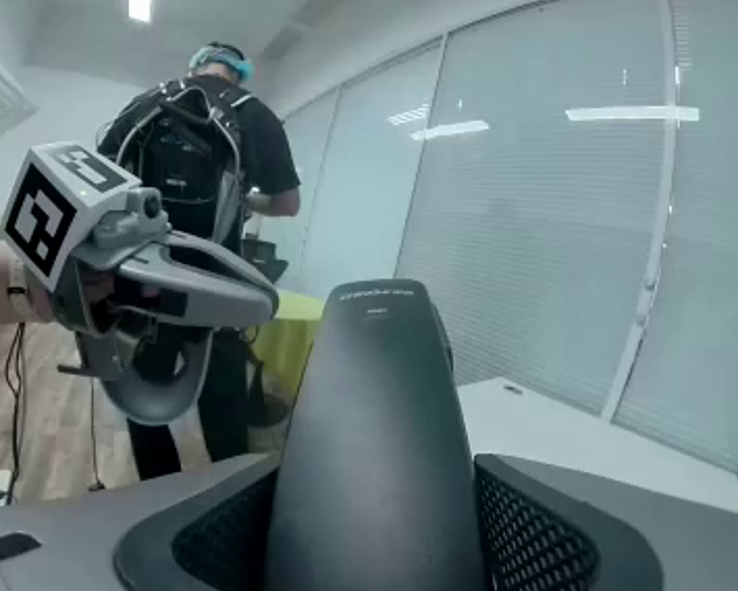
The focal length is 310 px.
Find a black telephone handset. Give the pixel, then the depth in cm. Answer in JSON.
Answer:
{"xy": [371, 475], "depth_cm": 8.4}

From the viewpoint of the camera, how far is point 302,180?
8.457 feet

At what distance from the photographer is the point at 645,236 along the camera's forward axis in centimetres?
73.7

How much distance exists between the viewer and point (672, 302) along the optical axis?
2.205 ft

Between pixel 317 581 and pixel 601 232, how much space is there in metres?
1.12

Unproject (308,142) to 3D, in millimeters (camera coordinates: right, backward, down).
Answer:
(-534, -2578, -1337)

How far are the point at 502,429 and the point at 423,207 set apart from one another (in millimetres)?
1094

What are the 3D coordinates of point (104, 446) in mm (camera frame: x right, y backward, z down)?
(-1307, -1208, 736)

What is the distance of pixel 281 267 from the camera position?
2332mm

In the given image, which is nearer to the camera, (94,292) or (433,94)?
(94,292)

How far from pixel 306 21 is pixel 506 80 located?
2.91 metres

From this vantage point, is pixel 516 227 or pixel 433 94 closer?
pixel 516 227

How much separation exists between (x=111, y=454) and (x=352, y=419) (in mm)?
1782

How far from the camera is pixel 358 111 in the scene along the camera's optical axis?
6.614ft

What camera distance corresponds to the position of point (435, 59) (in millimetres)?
1491

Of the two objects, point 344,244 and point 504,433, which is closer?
point 504,433

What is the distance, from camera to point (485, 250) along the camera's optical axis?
3.872ft

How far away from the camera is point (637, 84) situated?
2.399ft
